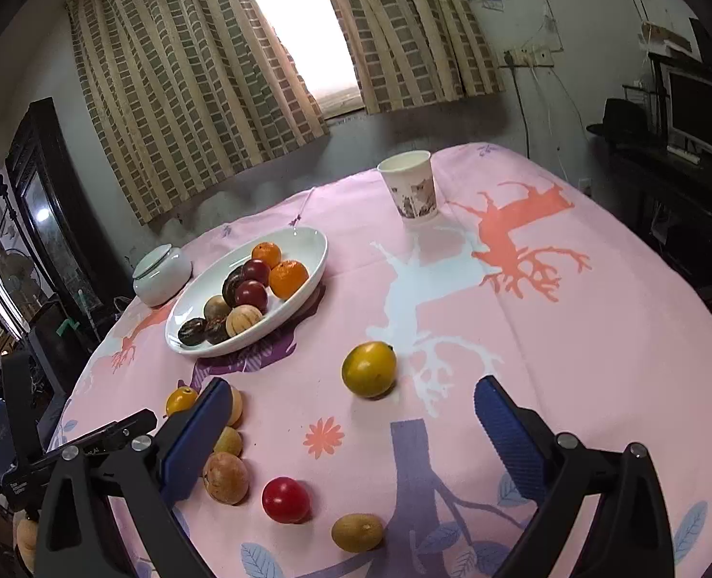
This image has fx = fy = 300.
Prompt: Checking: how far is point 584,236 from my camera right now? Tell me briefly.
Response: 229 millimeters.

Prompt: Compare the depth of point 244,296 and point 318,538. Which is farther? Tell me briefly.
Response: My answer is point 244,296.

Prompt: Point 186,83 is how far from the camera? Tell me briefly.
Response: About 716 millimeters.

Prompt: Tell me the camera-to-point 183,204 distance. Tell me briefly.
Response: I'd say 1108 millimeters.

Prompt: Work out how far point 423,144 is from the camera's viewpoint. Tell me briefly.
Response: Its depth is about 962 millimeters.

